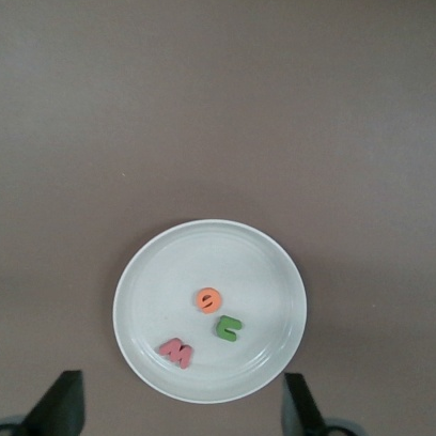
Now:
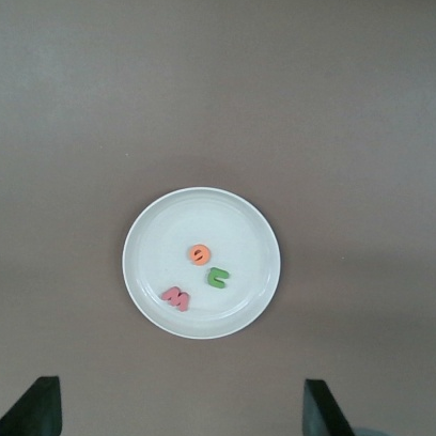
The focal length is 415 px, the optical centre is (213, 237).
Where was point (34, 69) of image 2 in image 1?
[8, 63]
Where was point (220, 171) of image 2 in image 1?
[237, 200]
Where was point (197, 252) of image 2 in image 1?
[205, 298]
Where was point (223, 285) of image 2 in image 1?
[235, 338]
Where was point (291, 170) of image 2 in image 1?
[321, 202]
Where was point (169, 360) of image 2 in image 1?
[163, 427]
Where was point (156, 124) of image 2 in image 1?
[162, 139]
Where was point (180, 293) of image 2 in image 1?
[181, 346]
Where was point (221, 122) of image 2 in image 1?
[242, 141]
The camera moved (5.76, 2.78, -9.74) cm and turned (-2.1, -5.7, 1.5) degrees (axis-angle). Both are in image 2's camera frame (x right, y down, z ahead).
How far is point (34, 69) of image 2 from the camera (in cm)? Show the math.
Match in image 1: (8, 63)
Lens distortion: small
Without the rotation = (8, 63) rotated by (2.1, 5.7, -1.5) degrees = (50, 58)
Parallax in x = 50 - 34 = 16 px
Pixels from centre = 50 - 213 = -163 px
Depth = (focal length * move right - pixels from centre * move ahead) / parallax = (415 * 5.76 - (-163) * (-9.74)) / 16 = (2390.4 - 1587.62) / 16 = 802.78 / 16 = 50.2 cm
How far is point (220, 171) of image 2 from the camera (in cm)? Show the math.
Match in image 1: (237, 200)
Lens distortion: small
Without the rotation = (237, 200) rotated by (2.1, 5.7, -1.5) degrees = (278, 183)
Parallax in x = 278 - 220 = 58 px
Pixels from centre = 278 - 213 = 65 px
Depth = (focal length * move right - pixels from centre * move ahead) / parallax = (415 * 5.76 - 65 * (-9.74)) / 58 = (2390.4 - (-633.1)) / 58 = 3023.5 / 58 = 52.1 cm
